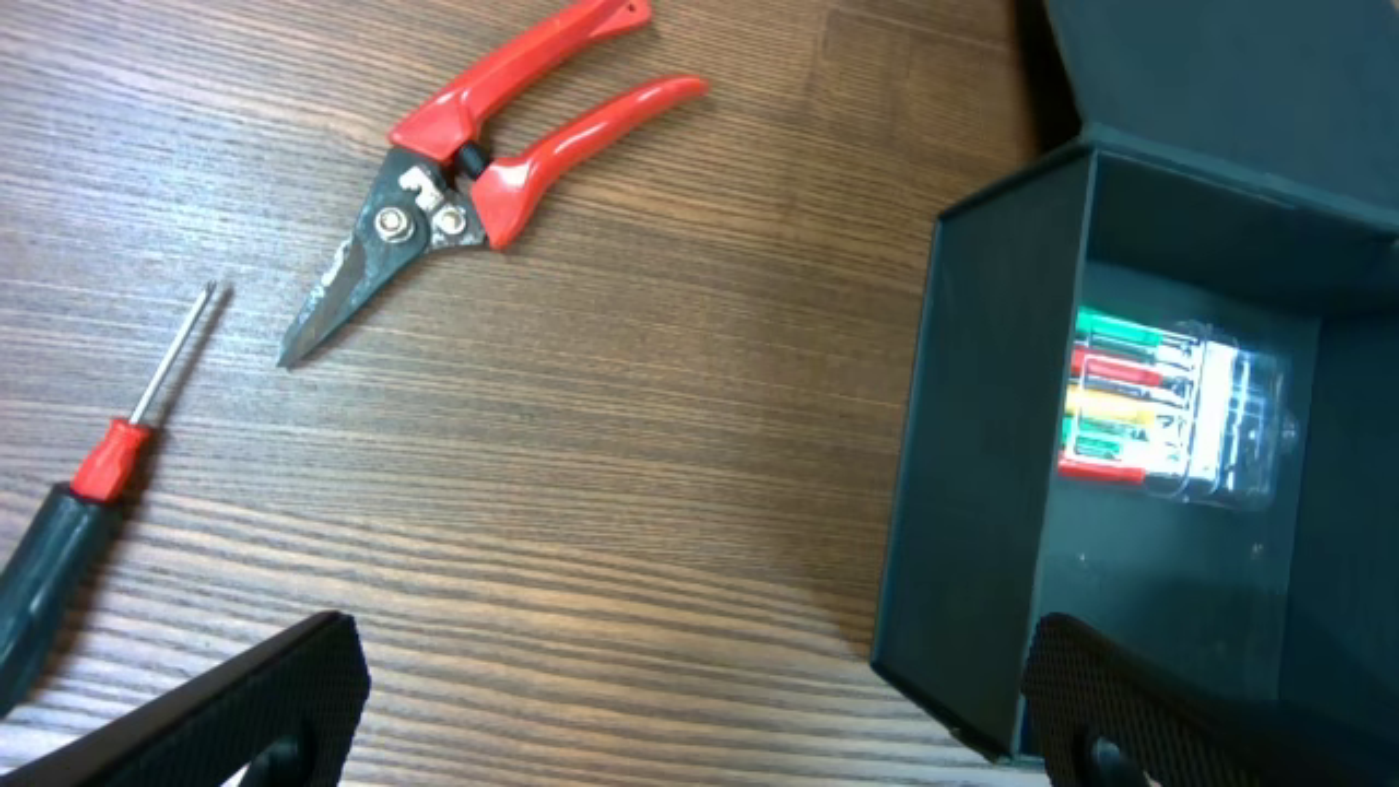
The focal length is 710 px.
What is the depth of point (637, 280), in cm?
25.7
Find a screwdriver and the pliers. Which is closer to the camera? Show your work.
Screwdriver: at (75, 523), depth ≈ 20.7 cm
Pliers: at (425, 217), depth ≈ 23.1 cm
Compare the depths: 20.7 < 23.1
Closer: screwdriver
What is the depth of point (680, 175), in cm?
26.1
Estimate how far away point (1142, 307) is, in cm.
29.8
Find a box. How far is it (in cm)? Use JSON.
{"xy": [1207, 215], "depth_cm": 23.6}
